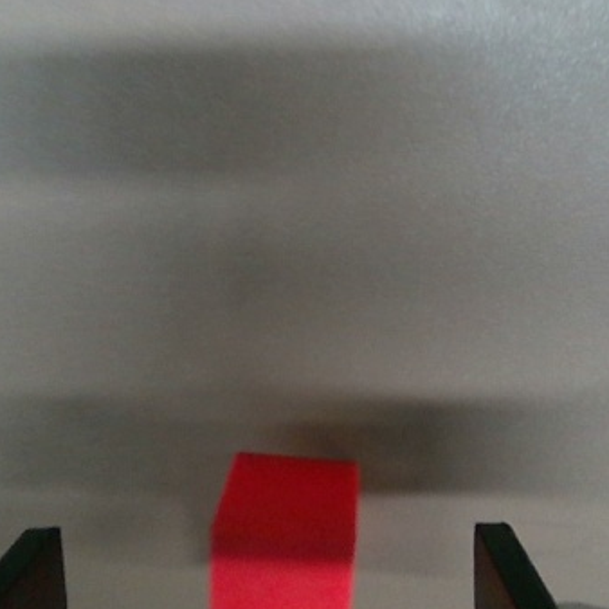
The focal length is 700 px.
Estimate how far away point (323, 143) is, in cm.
16.6
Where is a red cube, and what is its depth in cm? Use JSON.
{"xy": [285, 516], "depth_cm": 17.2}
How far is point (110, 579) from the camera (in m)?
0.212
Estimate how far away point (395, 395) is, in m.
0.186
